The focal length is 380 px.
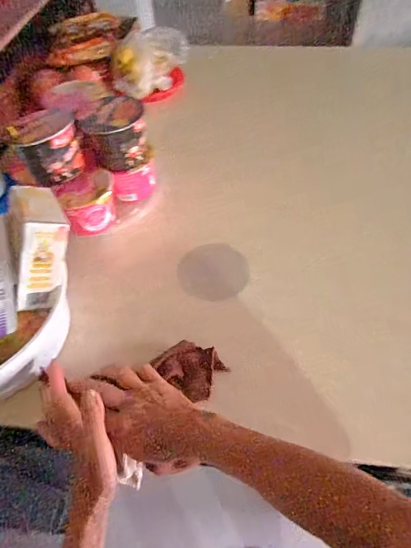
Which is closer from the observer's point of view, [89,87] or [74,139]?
[74,139]

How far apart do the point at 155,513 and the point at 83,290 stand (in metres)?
0.955

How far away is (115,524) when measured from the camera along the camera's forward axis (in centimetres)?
115.1

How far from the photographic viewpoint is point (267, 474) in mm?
355

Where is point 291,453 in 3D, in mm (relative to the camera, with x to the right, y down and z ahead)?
(80, 166, 353)

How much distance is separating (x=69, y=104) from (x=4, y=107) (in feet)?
0.771

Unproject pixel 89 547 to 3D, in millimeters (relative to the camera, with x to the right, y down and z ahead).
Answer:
(-102, 239, 334)

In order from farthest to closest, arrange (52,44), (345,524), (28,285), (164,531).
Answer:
1. (164,531)
2. (52,44)
3. (28,285)
4. (345,524)

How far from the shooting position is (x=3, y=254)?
421 mm

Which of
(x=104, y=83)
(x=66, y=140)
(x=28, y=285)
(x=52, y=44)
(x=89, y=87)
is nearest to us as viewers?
(x=28, y=285)

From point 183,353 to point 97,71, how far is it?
0.668 metres

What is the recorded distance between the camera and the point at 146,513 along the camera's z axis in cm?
117.4

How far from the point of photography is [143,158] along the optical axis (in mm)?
602

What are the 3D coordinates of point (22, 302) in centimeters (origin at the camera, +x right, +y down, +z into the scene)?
(-20.5, 3.2, 42.8)

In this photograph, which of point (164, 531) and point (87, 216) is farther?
point (164, 531)

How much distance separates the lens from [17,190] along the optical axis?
1.398ft

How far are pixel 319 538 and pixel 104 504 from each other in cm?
19.2

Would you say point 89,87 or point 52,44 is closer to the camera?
point 89,87

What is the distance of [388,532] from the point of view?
11.55 inches

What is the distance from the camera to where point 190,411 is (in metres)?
0.394

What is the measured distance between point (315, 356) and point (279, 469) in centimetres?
34.7

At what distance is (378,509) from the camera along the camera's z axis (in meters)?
0.301

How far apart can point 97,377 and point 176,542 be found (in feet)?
3.216
